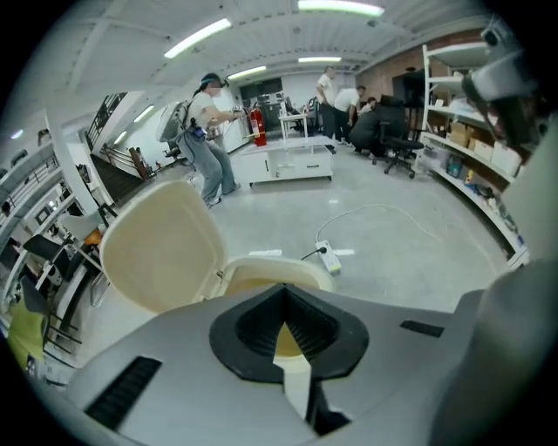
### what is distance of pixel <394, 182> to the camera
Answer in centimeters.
129.2 centimeters

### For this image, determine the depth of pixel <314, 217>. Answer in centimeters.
101.9 centimeters

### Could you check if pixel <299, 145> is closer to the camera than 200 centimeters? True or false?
true

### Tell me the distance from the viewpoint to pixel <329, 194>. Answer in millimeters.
1237 millimeters

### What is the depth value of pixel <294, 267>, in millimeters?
284 millimeters

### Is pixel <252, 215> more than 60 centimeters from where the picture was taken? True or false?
true

